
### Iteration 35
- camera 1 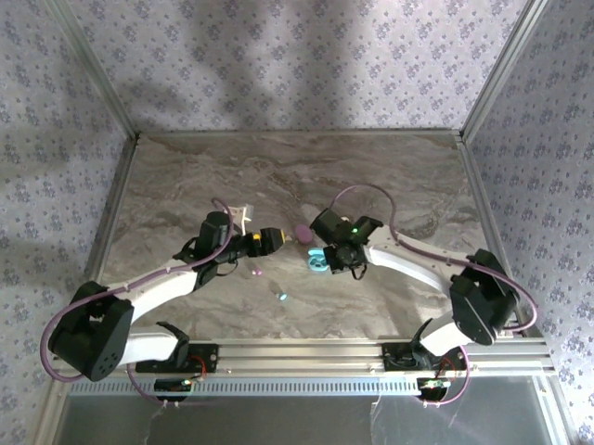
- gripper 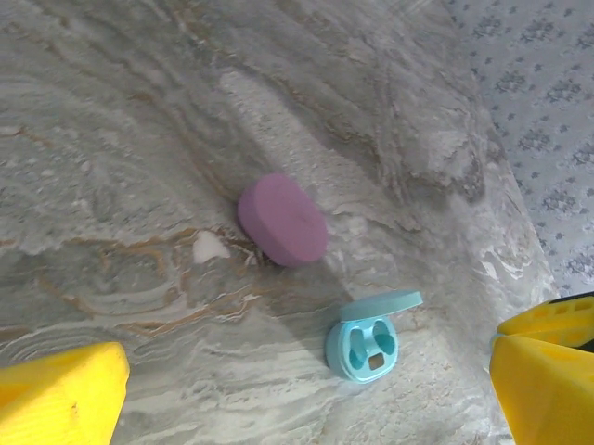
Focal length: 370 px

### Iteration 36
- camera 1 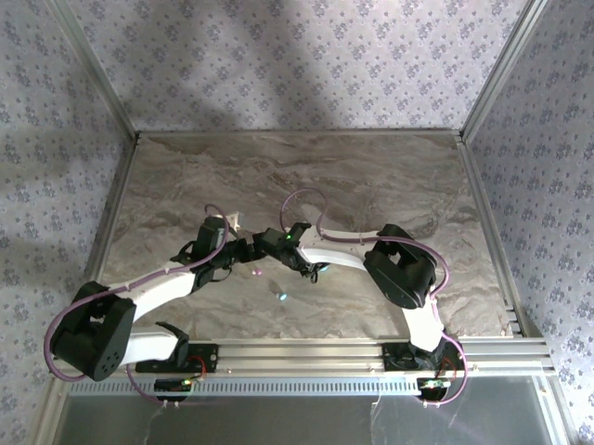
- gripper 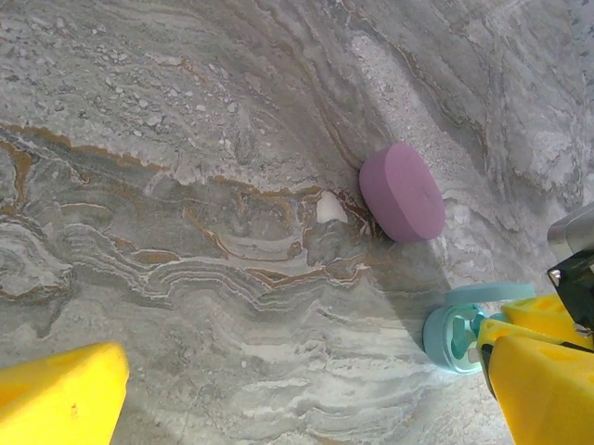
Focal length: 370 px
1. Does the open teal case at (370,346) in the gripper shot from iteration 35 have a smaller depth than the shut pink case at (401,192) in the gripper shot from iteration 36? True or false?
false
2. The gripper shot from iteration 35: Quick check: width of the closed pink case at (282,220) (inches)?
roughly 2.2in
